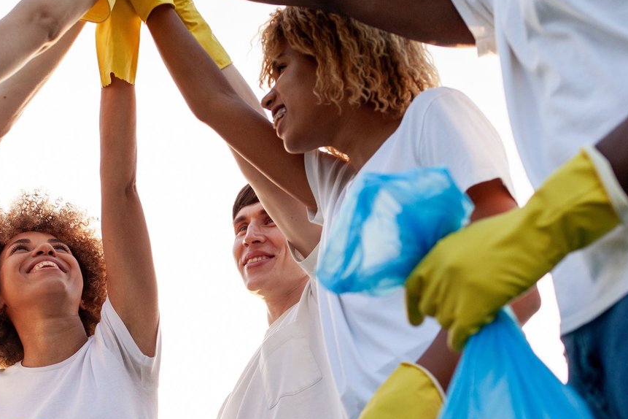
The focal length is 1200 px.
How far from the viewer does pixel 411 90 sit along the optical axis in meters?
2.74

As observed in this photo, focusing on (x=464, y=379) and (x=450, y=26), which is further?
(x=450, y=26)

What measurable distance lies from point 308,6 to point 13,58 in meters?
0.62

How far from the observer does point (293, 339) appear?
129 inches

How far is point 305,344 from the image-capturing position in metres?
3.24

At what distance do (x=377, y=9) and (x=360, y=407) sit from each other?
0.78 m

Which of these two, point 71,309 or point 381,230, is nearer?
point 381,230

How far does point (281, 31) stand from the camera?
2.83 m

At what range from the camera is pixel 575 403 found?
1.49m

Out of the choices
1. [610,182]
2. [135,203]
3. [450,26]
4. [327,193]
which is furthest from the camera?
[135,203]

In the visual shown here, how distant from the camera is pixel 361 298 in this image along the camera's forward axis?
2426mm

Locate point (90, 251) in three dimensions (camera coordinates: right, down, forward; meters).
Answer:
(-0.75, 0.14, 4.01)

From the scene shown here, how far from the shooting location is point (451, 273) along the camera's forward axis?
1569 millimetres

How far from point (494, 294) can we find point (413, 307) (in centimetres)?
15

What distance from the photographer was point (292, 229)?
3.12 m

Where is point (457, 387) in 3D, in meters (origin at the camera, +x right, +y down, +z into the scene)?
(0.19, 0.23, 1.55)

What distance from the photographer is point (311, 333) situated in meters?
3.26

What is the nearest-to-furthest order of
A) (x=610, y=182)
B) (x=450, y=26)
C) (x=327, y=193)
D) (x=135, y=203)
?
1. (x=610, y=182)
2. (x=450, y=26)
3. (x=327, y=193)
4. (x=135, y=203)

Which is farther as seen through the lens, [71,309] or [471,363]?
[71,309]

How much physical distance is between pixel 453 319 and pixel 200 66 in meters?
1.70

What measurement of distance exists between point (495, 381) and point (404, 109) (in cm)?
127

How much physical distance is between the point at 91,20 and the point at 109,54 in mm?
158

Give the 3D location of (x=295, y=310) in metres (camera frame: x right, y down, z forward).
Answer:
(-0.05, 0.29, 3.37)
